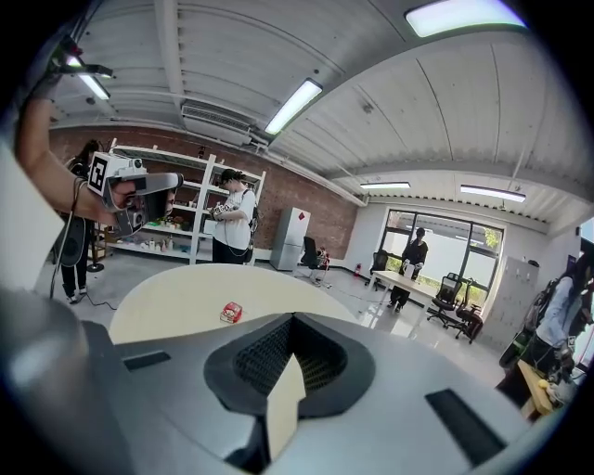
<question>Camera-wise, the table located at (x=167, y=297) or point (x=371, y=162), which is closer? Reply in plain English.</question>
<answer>The table located at (x=167, y=297) sits closer.</answer>
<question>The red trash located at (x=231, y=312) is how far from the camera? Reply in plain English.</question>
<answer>The red trash located at (x=231, y=312) sits about 0.46 metres away.</answer>
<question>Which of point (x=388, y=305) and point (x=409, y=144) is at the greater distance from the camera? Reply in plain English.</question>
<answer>Point (x=388, y=305), it's more distant.</answer>
